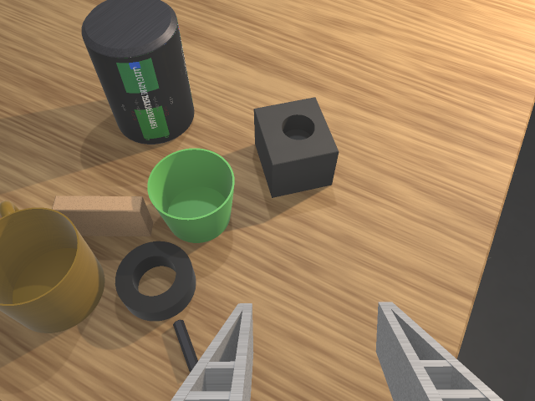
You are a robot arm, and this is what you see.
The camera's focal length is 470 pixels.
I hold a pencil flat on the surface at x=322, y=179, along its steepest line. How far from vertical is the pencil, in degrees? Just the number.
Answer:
0
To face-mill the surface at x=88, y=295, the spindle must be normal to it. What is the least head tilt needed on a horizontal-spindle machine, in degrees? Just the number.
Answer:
1
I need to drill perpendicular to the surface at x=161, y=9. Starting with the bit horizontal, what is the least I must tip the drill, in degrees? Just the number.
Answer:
89
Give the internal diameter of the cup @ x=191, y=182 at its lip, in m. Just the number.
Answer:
0.063
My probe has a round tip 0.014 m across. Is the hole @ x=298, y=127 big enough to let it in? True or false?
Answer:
true
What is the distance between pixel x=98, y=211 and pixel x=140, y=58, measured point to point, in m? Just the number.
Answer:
0.119
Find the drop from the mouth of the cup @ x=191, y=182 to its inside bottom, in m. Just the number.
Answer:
0.044
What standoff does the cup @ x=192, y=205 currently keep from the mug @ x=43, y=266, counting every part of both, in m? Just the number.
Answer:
0.054
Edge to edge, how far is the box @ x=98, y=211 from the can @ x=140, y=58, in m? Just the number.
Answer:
0.080
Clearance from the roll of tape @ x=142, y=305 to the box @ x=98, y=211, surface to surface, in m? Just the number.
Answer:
0.015
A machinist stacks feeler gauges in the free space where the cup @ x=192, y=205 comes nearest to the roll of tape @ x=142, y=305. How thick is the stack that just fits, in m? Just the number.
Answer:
0.011
